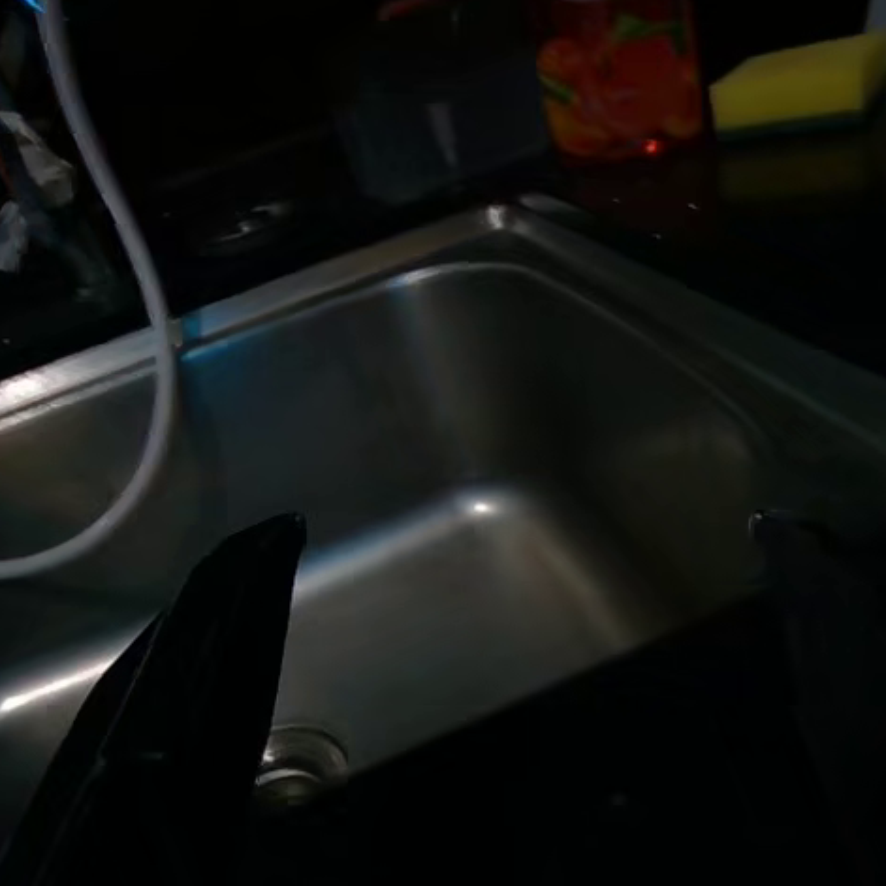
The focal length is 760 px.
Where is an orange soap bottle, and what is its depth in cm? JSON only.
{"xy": [616, 63], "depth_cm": 39.2}
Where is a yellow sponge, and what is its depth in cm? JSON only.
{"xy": [813, 85], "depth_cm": 36.7}
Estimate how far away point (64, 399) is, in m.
0.439
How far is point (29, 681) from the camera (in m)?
0.477
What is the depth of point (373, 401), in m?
0.483
